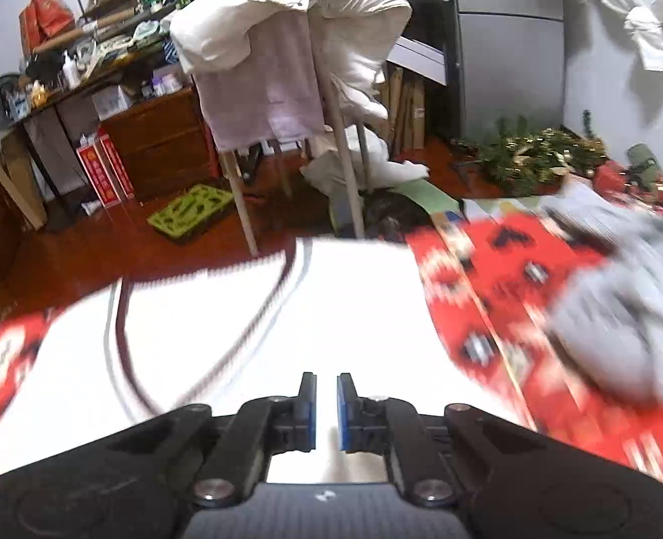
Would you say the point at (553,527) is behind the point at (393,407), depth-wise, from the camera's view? No
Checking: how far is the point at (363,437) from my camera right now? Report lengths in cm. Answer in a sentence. From the viewpoint of this photo, the point at (363,437) is 9.2 centimetres away.
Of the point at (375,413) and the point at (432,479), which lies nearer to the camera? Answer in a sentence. Comparing the point at (375,413) with the point at (432,479), the nearer to the camera is the point at (432,479).
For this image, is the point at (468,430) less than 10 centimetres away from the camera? Yes
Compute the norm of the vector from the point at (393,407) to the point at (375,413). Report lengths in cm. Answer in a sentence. Between the point at (393,407) and the point at (375,413), the distance is 0.6 centimetres.
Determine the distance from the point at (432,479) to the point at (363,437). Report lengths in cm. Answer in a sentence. The point at (432,479) and the point at (363,437) are 3.8 centimetres apart.
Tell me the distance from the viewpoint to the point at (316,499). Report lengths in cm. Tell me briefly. The camera depth at the point at (316,499) is 5.3 centimetres.
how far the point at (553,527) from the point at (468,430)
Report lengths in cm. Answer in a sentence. The vector from the point at (553,527) to the point at (468,430) has a length of 3.4 centimetres.
